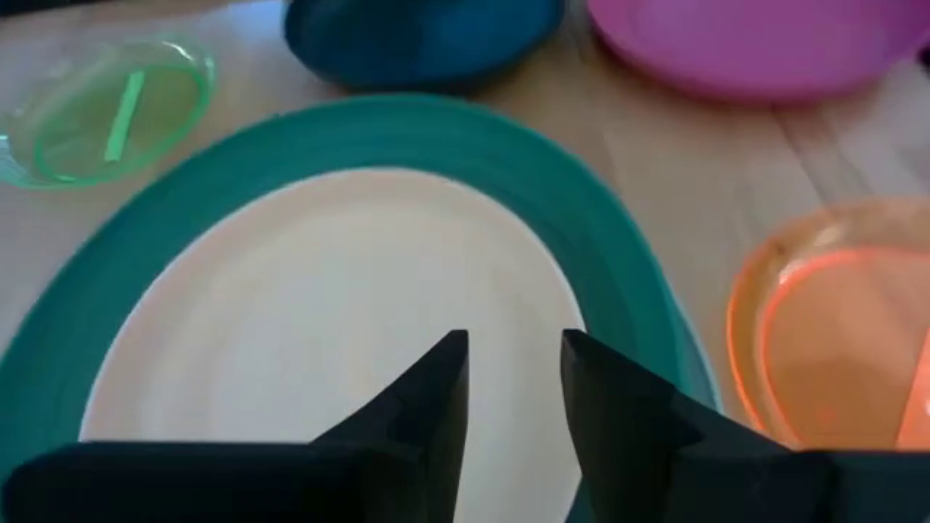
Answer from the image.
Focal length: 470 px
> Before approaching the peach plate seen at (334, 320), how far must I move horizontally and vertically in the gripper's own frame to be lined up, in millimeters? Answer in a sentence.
To line the gripper up with the peach plate seen at (334, 320) in its own frame, it should move 73 mm to the left and 43 mm down.
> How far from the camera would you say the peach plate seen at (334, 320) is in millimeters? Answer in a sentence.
The depth of the peach plate seen at (334, 320) is 219 mm.
